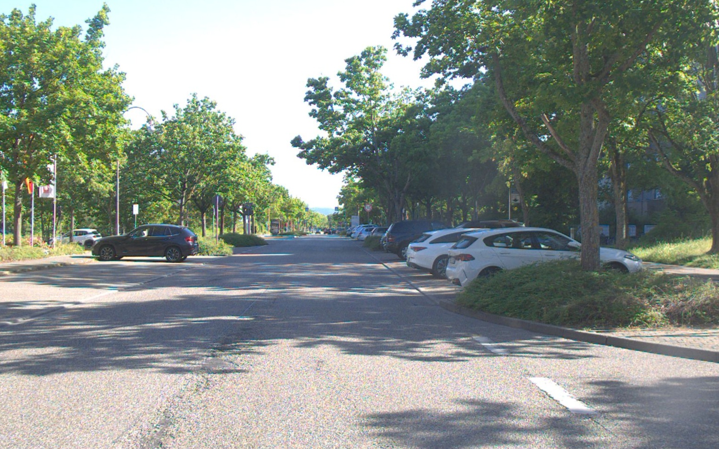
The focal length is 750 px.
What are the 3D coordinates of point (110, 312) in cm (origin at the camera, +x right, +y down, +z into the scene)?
(-460, 155, 1384)

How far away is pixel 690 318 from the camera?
1141cm

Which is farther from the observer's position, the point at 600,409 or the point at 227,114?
the point at 227,114

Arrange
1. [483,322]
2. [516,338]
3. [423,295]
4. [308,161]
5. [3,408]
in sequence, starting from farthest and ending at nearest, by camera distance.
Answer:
[308,161], [423,295], [483,322], [516,338], [3,408]

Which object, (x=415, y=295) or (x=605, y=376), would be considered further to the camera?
(x=415, y=295)

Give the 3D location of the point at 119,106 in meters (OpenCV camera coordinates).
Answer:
(-8.99, -4.23, 28.08)

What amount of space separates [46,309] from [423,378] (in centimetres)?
927

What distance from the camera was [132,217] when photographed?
60.3m

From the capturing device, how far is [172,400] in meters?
6.69

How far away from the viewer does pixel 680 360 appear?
360 inches

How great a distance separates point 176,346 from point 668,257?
23.2 m

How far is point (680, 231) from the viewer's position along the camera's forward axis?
132ft

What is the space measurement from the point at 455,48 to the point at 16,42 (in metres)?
18.0

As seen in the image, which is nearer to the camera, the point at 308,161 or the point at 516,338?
the point at 516,338

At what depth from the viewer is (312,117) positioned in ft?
159

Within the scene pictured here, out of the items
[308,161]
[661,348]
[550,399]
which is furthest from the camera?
[308,161]

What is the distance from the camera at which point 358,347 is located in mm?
9819

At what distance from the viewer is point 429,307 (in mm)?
14915

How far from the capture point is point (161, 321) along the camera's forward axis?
1226 cm

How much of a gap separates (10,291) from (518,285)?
1188cm

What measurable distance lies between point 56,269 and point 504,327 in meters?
19.1

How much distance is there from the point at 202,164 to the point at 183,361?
55.3 meters

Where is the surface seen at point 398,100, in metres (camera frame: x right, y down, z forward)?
(2.85, -8.75, 55.43)
